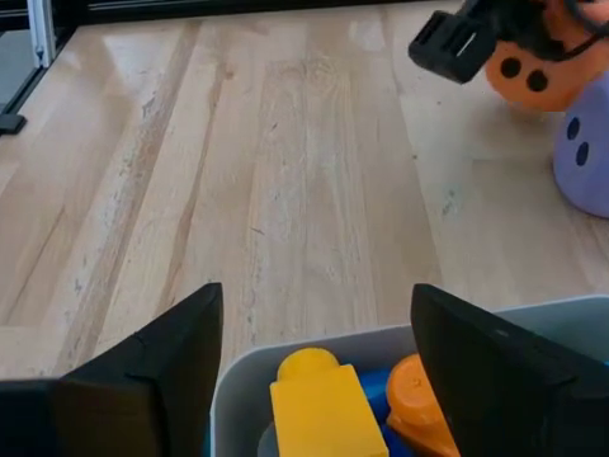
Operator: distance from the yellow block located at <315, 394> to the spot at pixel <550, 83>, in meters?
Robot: 0.325 m
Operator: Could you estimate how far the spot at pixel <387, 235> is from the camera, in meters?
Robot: 0.308 m
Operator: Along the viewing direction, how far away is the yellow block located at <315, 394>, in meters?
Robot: 0.141 m
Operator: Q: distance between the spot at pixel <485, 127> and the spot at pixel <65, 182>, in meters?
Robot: 0.383 m
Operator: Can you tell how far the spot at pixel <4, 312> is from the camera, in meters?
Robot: 0.278 m
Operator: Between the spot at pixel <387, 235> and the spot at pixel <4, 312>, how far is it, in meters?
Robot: 0.282 m
